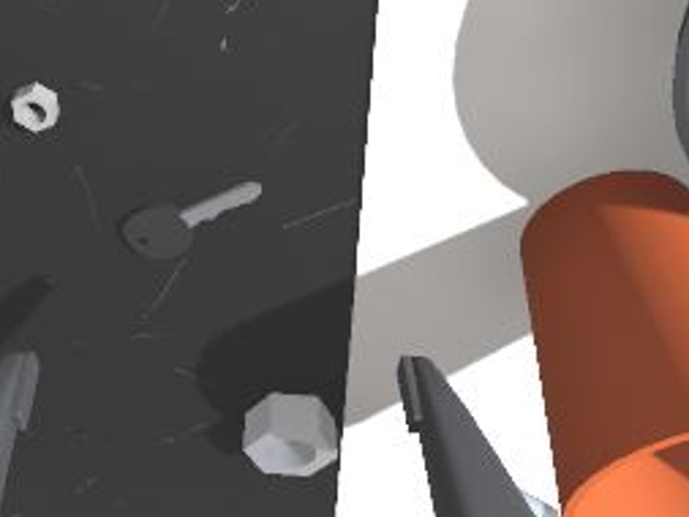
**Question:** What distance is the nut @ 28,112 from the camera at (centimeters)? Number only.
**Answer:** 22

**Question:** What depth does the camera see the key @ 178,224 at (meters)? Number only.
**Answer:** 0.26

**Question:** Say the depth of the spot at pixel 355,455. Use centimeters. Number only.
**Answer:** 38

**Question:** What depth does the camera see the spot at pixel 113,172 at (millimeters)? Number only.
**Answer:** 242

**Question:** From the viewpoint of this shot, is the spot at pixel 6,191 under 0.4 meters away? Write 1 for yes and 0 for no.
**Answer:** 1

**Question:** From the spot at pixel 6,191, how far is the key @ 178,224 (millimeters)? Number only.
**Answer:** 64

